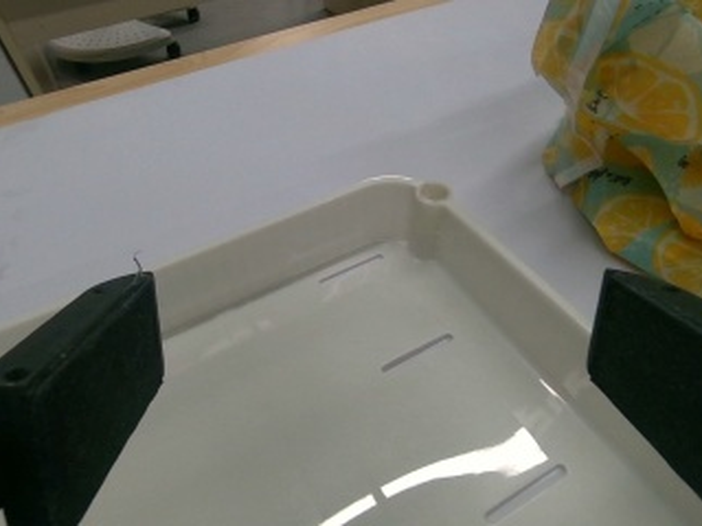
- the point at (38, 58) depth estimate (centimetres): 138.5
- the point at (14, 132) depth estimate (centimetres): 32.9
- the point at (55, 386) depth estimate (centimetres): 5.9
- the point at (580, 110) depth estimate (centimetres): 22.1
- the point at (301, 211) depth estimate (centimetres): 21.2
